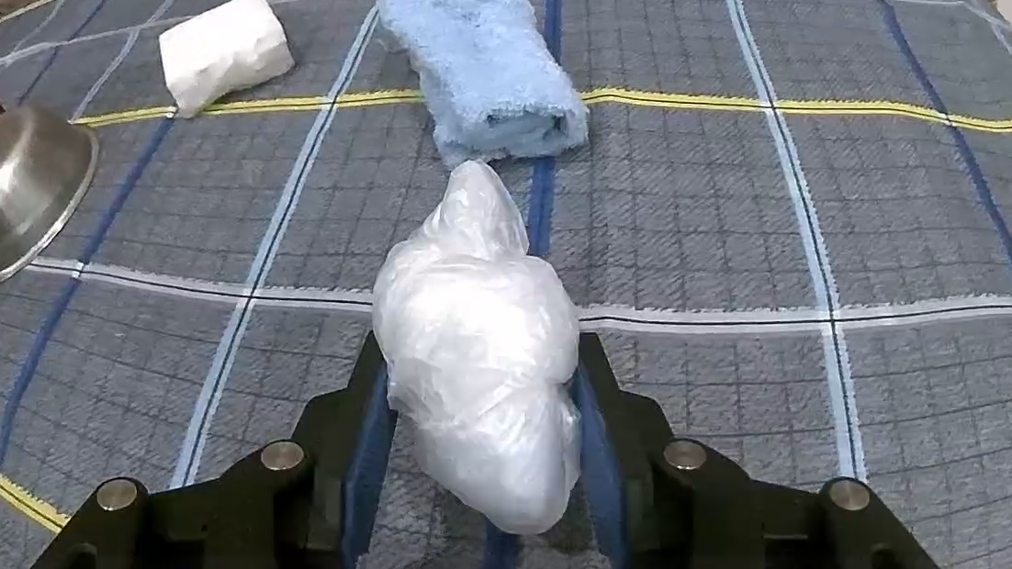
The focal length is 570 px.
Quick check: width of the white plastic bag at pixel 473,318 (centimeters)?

approx. 3.6 cm

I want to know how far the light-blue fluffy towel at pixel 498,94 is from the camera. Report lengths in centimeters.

approx. 20.0 cm

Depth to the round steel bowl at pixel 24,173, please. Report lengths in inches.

approx. 9.1 in

